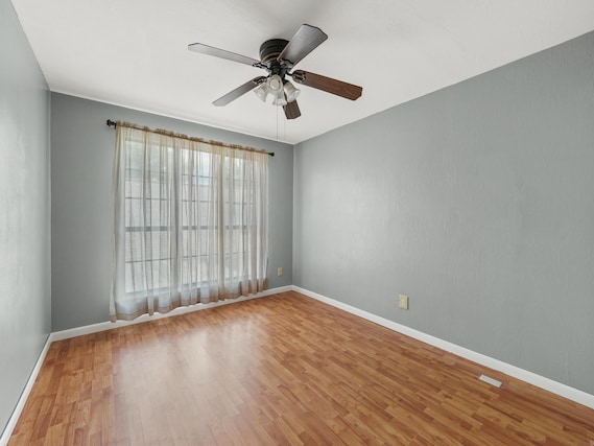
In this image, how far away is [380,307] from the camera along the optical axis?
3081 mm

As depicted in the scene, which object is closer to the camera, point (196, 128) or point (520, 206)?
point (520, 206)

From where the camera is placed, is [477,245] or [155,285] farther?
[155,285]

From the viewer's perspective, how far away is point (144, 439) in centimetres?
139

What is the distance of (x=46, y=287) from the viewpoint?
87.4 inches

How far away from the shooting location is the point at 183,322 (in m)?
2.99

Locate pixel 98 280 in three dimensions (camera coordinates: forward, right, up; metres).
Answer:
(2.66, -2.17, -0.63)

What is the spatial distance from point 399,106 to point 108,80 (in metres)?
2.97

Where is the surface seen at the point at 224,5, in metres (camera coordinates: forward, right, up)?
(1.52, -0.44, 1.31)

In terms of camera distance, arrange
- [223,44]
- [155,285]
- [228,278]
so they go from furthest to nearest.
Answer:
[228,278] → [155,285] → [223,44]

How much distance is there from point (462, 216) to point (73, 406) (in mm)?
3353

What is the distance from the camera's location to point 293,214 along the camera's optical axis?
14.4ft

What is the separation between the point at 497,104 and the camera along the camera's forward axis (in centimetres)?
222

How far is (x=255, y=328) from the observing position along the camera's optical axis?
286 cm

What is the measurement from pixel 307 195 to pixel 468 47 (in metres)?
2.60

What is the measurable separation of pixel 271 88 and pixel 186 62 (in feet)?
2.74

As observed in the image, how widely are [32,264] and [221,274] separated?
1.96 m

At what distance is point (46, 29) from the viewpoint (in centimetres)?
165

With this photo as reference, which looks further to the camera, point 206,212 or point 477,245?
point 206,212

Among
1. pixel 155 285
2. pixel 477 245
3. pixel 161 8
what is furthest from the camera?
pixel 155 285

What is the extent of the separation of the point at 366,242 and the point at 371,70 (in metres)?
1.88

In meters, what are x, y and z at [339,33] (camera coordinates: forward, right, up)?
(1.79, 0.29, 1.31)

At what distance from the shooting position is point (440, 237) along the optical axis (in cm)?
259
